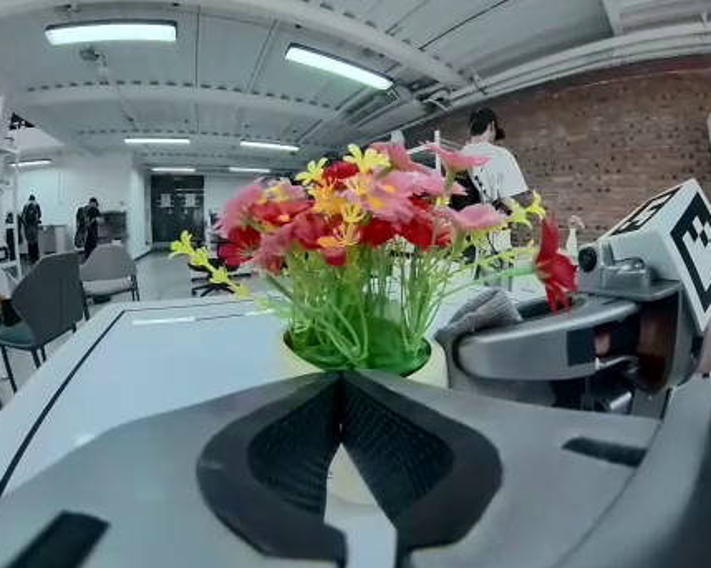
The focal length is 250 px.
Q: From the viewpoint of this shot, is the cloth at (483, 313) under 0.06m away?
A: no
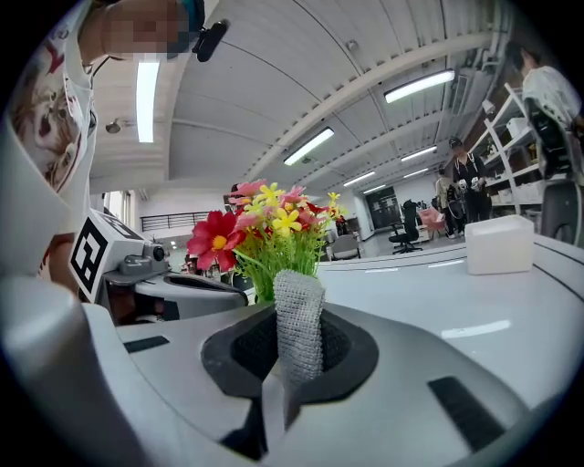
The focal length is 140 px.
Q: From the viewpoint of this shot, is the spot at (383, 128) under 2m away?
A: no
